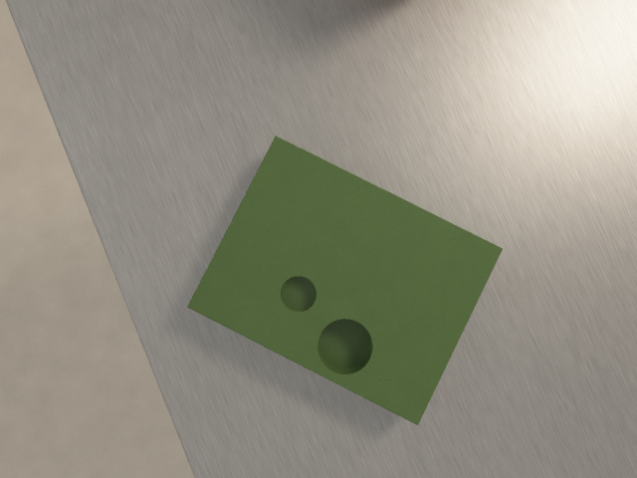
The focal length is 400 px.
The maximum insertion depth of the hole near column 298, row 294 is 0.8 cm.
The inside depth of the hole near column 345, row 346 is 1.5 cm.
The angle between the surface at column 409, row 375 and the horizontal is 0°.
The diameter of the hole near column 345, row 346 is 3.5 cm.
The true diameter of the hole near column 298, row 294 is 2.3 cm.
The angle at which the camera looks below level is 87°.
